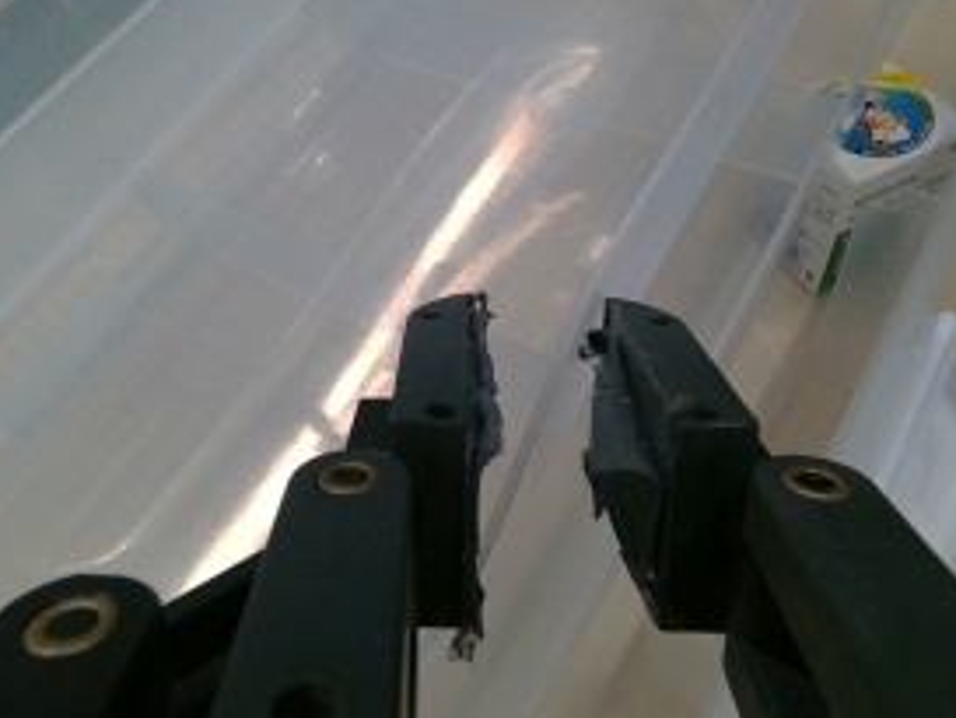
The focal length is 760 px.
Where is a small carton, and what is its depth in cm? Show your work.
Location: (905, 138)
Endpoints: (807, 286), (933, 97)
Size in the image = √((933 − 807)² + (286 − 97)²) = 227 px
Actual size ≈ 7.6 cm
Distance = focal length × actual size / size in the image = 760 × 7.6 / 227 = 25.4 cm
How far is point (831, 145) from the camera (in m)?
0.25
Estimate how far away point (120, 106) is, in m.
0.43
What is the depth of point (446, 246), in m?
0.34
